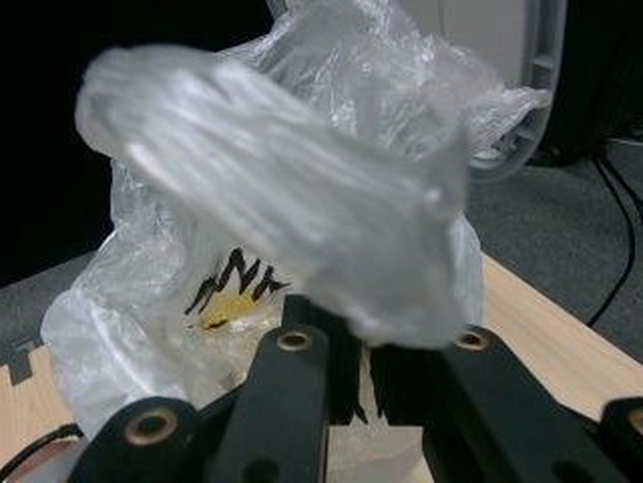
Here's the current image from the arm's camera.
Between the surface at column 627, row 242 and the surface at column 605, row 63, the distance is 1.9 ft.
From where the picture was taken, the surface at column 639, row 45 is about 4.4 ft away.
The surface at column 613, row 29 is at a depth of 4.3 ft.
The camera is separated from the surface at column 599, row 79 by 4.6 ft.
From the lens, the surface at column 605, row 63 is about 4.5 ft away.
Along the camera's viewing axis, the surface at column 57, row 254 is 3.9 ft out.
Weighing the surface at column 627, row 242 against the surface at column 633, row 127 for camera distance, the nearer is the surface at column 627, row 242.
